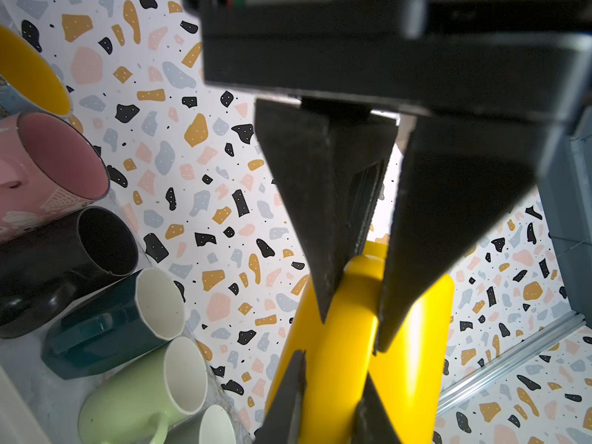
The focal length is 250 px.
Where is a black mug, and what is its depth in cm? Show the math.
Pixel: (69, 258)
Endpoints: (37, 229), (69, 303)
Size in pixels = √((69 - 37)² + (303 - 229)²) = 81 px
True size ≈ 8.0 cm
Distance = focal length · true size / size in pixels = 250 · 8.0 / 81 = 24.7 cm
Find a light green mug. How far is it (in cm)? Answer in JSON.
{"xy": [152, 393], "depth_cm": 25.5}
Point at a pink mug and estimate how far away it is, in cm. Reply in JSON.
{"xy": [41, 173], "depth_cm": 20.5}
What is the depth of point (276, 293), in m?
0.584
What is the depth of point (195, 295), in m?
0.550
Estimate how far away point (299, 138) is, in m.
0.055
